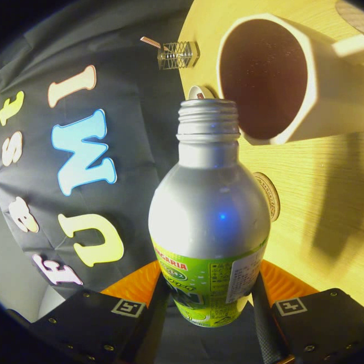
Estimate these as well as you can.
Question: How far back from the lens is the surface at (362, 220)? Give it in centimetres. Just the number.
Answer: 12.2

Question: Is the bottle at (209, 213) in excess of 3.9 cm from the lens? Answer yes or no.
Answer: Yes

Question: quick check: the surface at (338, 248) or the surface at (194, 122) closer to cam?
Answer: surface at (194, 122)

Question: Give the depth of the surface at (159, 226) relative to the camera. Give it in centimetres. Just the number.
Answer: 8.2

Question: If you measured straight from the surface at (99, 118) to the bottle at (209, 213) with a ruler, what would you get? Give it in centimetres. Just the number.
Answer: 81.1

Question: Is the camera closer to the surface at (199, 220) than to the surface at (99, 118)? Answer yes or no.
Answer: Yes

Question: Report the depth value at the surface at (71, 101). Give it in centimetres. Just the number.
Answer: 67.1

